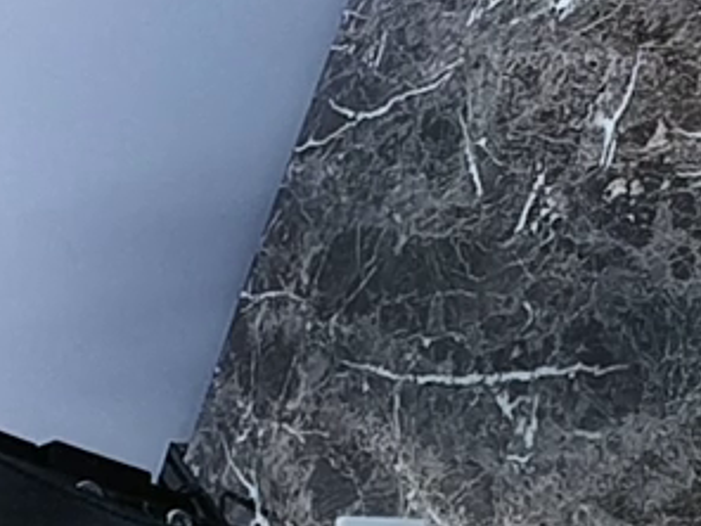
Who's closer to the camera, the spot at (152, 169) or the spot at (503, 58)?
the spot at (503, 58)
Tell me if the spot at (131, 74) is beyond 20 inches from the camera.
yes
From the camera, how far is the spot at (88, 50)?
around 31.4 inches
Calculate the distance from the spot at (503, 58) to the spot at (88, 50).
around 18.2 inches
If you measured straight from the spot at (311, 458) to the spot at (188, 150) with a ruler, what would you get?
around 15.5 inches
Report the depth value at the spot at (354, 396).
around 22.8 inches
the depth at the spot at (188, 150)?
around 33.6 inches
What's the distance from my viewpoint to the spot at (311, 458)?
around 23.8 inches
